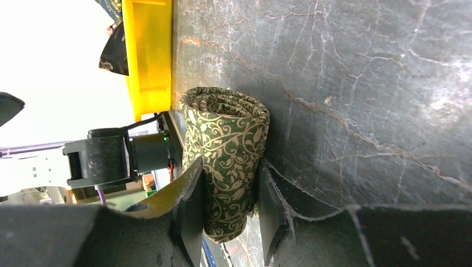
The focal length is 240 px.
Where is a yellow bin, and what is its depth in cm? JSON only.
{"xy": [146, 13], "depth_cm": 30.3}
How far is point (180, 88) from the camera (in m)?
0.35
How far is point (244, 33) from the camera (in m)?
0.17
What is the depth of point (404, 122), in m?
0.08
